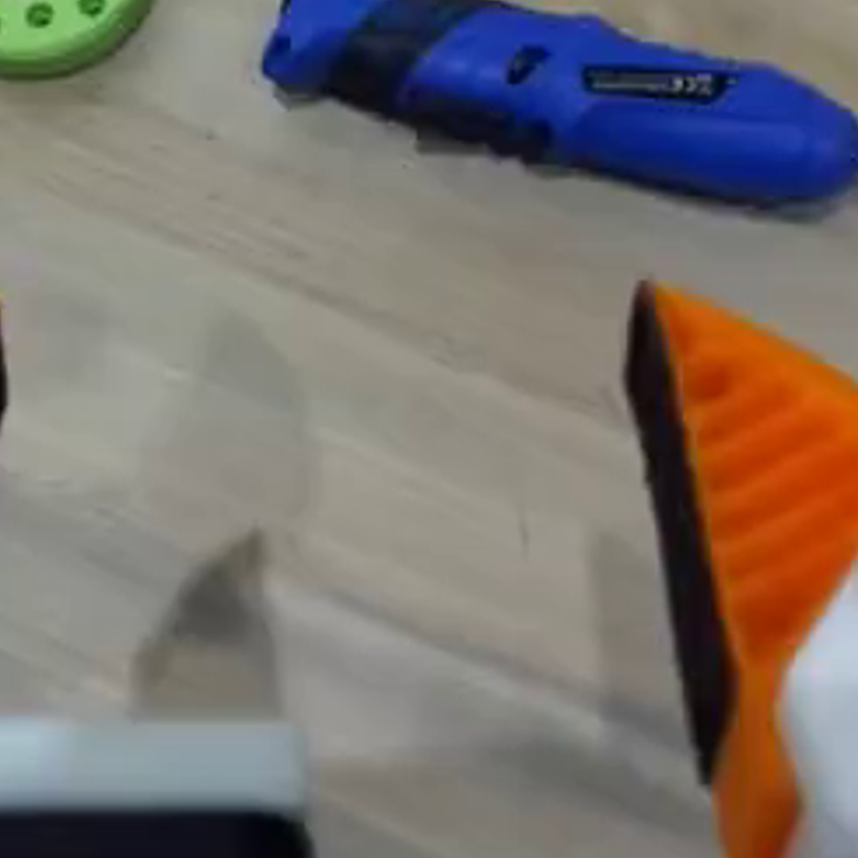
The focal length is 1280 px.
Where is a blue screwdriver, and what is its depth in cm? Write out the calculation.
Pixel: (516, 78)
Edges: (583, 168), (611, 27)
Apparent size = √((611 - 583)² + (168 - 27)²) = 144 px
Physical size ≈ 4.9 cm
Distance from the camera = focal length × physical size / apparent size = 1280 × 4.9 / 144 = 43.6 cm
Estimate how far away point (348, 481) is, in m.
0.427
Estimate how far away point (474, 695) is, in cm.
40.5
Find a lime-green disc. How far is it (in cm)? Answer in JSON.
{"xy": [40, 33], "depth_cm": 45.9}
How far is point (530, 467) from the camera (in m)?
0.428
